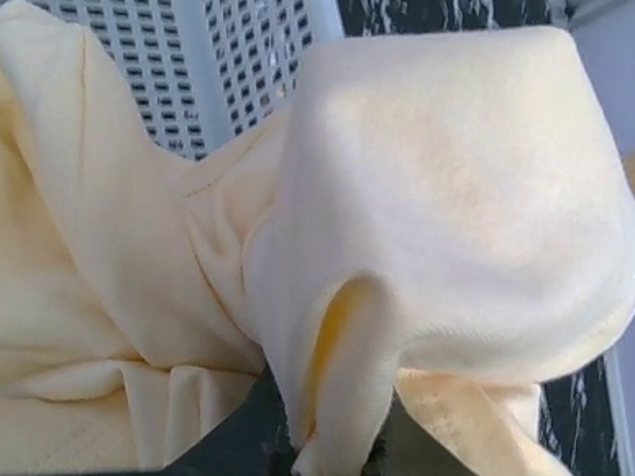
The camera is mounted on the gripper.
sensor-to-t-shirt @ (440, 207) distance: 95 millimetres
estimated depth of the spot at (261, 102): 410 millimetres
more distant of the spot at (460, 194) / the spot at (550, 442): the spot at (550, 442)
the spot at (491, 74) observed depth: 105 millimetres
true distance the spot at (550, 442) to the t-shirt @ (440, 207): 565 millimetres
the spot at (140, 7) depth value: 430 millimetres
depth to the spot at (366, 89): 98 millimetres
